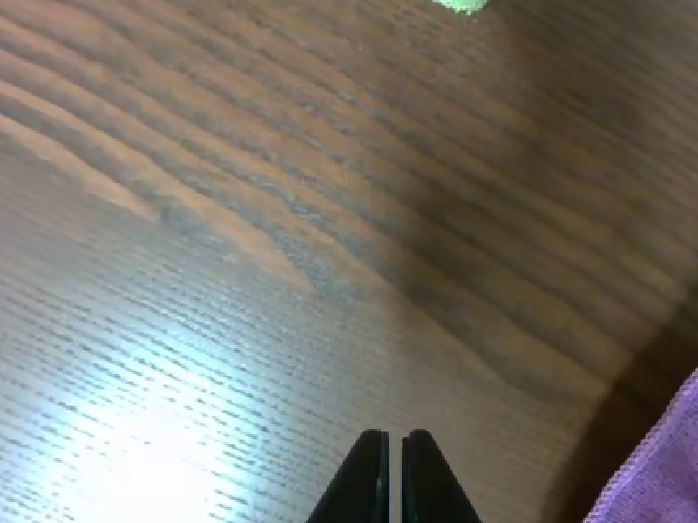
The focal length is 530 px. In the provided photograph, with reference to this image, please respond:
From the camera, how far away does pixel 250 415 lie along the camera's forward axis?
0.19 m

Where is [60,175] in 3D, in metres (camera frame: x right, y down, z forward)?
(-0.097, -0.029, 0.185)

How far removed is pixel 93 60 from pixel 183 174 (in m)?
0.05

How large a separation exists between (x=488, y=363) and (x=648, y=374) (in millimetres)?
64

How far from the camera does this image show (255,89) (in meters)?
0.19

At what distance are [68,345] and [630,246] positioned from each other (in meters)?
0.20

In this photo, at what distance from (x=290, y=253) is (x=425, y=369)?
6.4 cm

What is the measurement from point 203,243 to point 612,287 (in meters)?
0.15

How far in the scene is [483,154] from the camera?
7.40 inches

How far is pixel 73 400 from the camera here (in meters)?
0.19

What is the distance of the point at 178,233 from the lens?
18.7 cm

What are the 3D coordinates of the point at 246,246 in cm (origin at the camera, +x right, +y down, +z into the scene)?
(-3.5, -0.5, 18.7)

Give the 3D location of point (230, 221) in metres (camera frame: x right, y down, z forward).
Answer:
(-0.041, -0.014, 0.187)

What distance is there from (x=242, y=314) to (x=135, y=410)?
50mm

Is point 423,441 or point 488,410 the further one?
point 488,410

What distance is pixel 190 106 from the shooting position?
186 millimetres

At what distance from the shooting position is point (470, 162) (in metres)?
0.19

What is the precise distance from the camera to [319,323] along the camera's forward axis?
188mm

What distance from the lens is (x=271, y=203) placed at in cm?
18.7

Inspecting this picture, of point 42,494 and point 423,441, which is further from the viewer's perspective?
point 42,494
